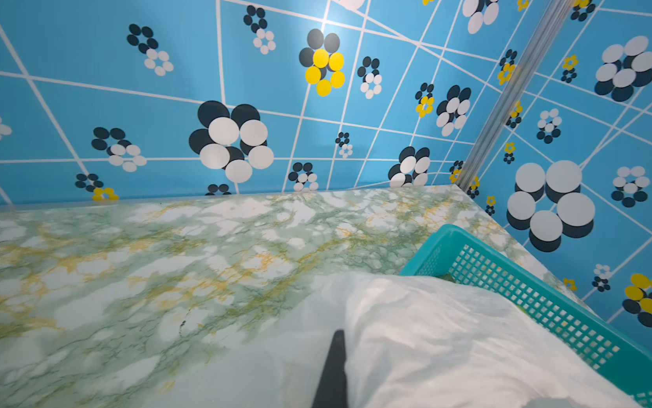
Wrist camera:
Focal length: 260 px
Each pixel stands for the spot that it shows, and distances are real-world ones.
d(the point at column 198, row 164, the point at column 337, row 186) ... 33.6 cm.
the point at column 198, row 164 vs the point at column 226, row 291 farther ... The point at column 198, row 164.
straight-line distance the point at column 477, row 121 to the point at column 261, row 269 ... 70.8 cm.
distance camera to the point at column 616, row 69 ... 51.0 cm.
depth of the point at column 261, row 269 ... 46.5 cm.
far object the point at column 477, row 121 vs the point at column 125, row 219 ... The point at column 477, row 121.
depth of the point at column 337, row 186 ... 71.6 cm.
